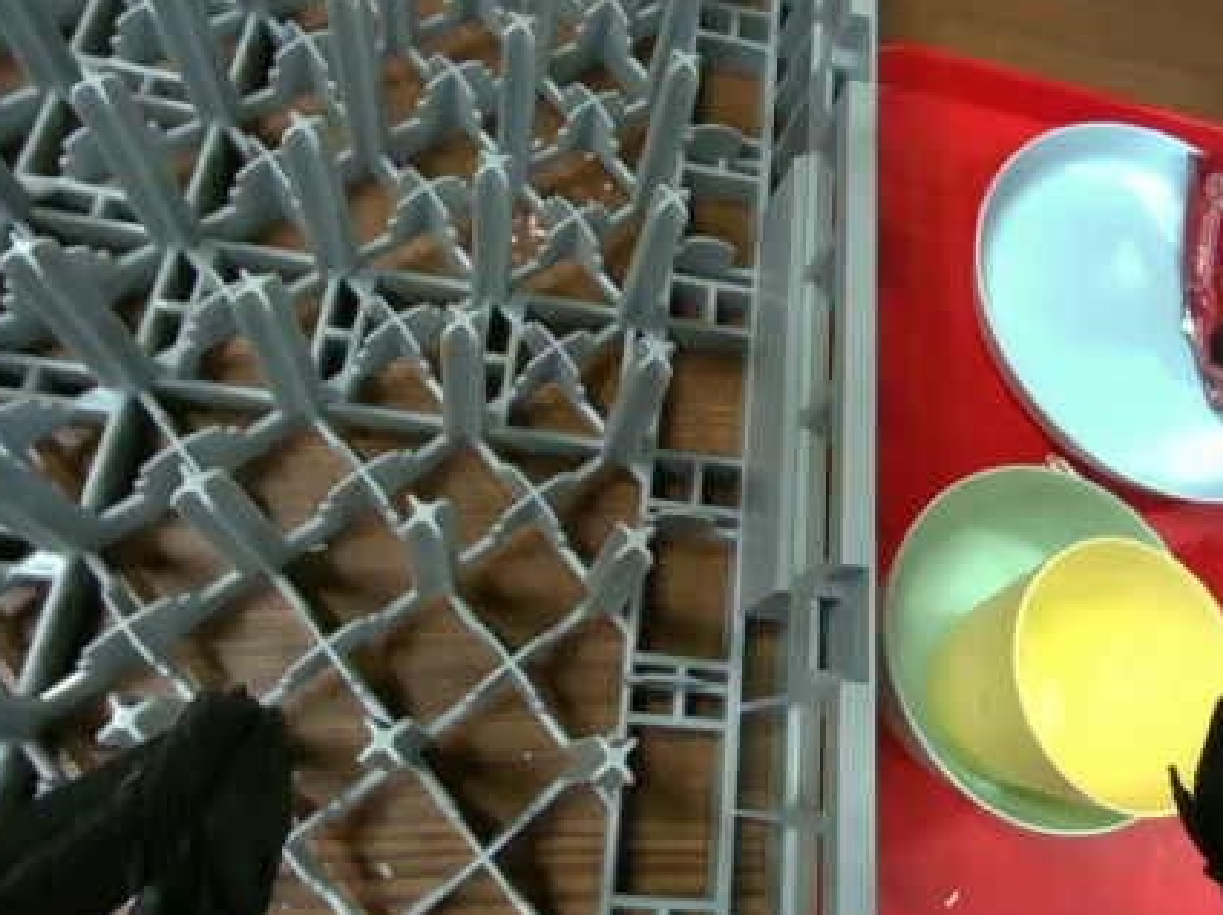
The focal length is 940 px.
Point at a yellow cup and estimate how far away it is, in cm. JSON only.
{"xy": [1083, 671], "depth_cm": 32.0}
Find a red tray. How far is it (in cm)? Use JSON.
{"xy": [962, 110], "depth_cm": 44.6}
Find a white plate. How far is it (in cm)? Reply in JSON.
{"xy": [1077, 271], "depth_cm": 42.2}
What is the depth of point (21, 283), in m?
0.230
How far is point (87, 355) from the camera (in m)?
0.267
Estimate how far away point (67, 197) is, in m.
0.310
